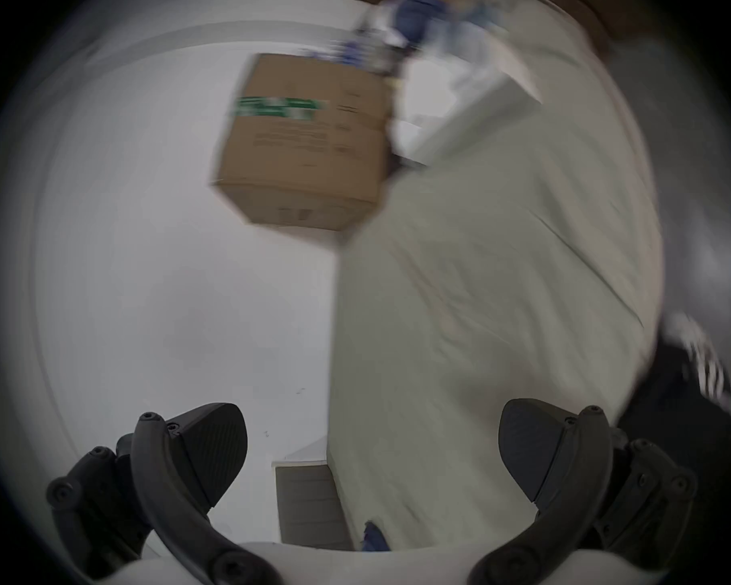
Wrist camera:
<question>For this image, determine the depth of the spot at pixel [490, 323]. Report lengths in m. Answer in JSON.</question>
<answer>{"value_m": 0.283}</answer>
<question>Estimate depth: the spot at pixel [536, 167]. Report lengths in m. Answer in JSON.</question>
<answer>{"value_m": 0.205}</answer>
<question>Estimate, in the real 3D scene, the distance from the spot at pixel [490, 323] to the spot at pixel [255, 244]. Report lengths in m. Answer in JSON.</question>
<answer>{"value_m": 1.135}</answer>
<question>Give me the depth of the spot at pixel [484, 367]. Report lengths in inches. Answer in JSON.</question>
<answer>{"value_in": 11.1}</answer>
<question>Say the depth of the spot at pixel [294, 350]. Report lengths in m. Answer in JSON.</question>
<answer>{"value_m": 1.244}</answer>
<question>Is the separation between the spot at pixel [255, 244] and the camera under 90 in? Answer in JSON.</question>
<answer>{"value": true}</answer>
